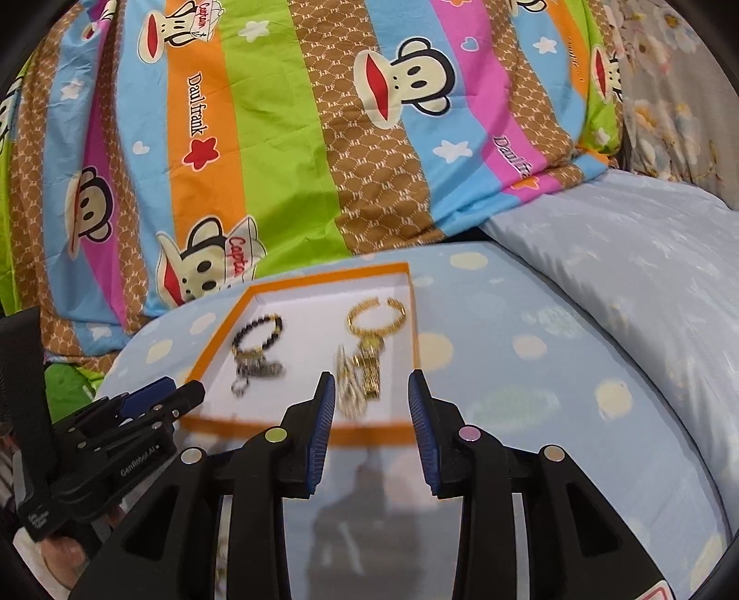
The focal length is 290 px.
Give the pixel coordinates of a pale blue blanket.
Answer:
[646, 276]

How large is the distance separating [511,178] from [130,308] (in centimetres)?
72.9

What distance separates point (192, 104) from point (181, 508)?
0.605 metres

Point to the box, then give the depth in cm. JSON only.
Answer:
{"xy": [308, 339], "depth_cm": 28.7}

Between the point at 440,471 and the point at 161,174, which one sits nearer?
the point at 440,471

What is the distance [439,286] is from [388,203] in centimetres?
17.4

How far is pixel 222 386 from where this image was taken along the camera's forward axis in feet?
0.821

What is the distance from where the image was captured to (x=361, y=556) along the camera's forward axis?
0.378 ft

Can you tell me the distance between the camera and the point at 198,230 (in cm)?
39.2

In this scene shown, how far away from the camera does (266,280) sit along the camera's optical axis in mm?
403

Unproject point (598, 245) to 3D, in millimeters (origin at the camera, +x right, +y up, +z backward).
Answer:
(271, 78, -256)

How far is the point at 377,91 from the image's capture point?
39.4cm

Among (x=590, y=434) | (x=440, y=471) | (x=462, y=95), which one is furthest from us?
(x=462, y=95)

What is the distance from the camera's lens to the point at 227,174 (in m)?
0.393

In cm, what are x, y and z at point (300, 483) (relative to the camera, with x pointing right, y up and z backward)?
(-1.8, -4.5, -6.3)

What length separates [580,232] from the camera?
0.286 meters

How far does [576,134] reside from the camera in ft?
1.333

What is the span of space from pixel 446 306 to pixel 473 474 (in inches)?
9.26

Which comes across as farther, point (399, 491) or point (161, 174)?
point (161, 174)
